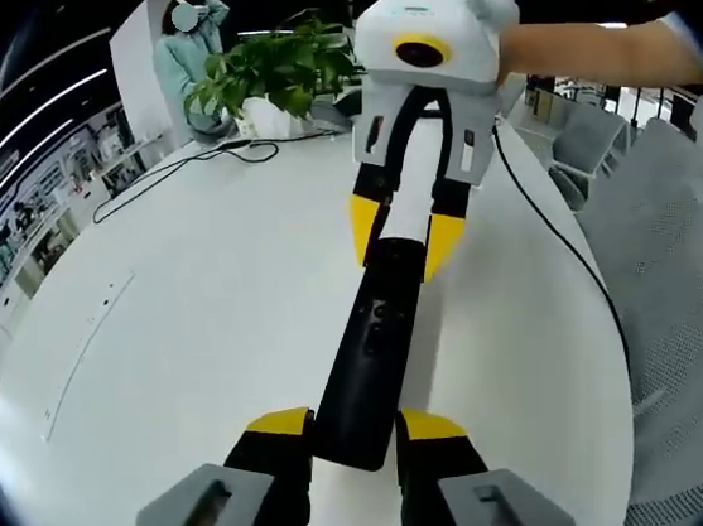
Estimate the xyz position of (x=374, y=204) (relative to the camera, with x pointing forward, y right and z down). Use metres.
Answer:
(0.162, 0.014, -0.036)

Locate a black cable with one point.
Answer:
[181, 165]

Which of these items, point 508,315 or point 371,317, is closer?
point 371,317

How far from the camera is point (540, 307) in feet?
0.606

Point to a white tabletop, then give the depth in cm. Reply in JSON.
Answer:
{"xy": [192, 319], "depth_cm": 21.7}

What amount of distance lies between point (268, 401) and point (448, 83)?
230 millimetres

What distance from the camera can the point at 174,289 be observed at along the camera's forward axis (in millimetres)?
248

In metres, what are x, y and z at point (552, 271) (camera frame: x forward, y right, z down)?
(0.210, 0.199, 0.006)

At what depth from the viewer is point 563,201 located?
292 millimetres

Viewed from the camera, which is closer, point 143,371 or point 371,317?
point 371,317

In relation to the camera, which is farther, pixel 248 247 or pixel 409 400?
pixel 248 247

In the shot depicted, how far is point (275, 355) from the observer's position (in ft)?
0.609

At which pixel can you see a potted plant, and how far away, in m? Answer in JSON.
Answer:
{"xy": [270, 70], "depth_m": 0.405}

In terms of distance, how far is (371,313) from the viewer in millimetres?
136

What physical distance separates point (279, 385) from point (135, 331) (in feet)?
0.623

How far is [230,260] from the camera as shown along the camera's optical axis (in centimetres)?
27.0

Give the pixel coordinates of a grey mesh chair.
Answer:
[672, 280]

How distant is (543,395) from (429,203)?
241 millimetres

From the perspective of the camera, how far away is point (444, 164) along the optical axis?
5.63 inches

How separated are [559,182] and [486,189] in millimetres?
952

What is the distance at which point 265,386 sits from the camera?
0.168m
